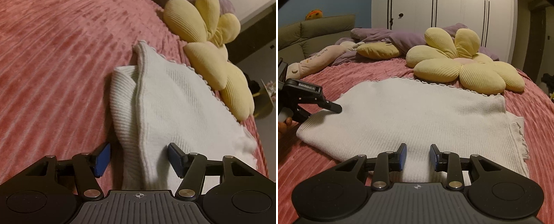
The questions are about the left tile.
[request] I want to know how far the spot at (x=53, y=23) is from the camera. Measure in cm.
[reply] About 15.2cm from the camera.
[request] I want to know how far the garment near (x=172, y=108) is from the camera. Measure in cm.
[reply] About 17.9cm from the camera.
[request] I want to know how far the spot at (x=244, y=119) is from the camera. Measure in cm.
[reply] About 43.1cm from the camera.
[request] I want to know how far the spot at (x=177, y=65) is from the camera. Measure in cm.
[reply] About 24.8cm from the camera.
